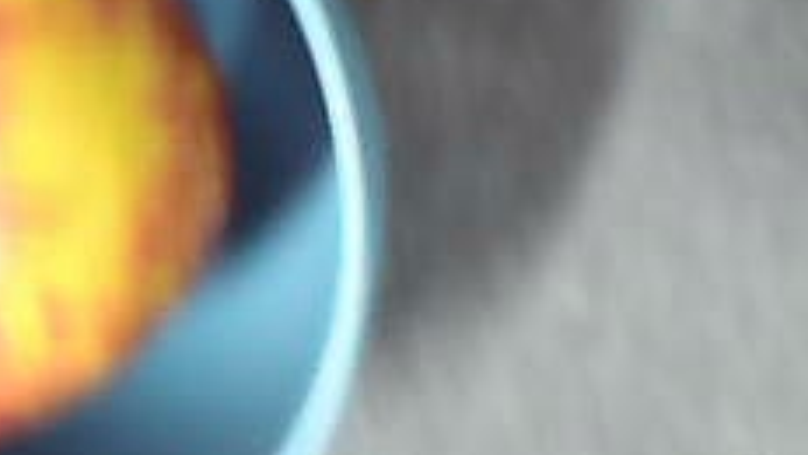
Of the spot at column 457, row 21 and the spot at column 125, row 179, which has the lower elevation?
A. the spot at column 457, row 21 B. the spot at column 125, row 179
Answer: A.
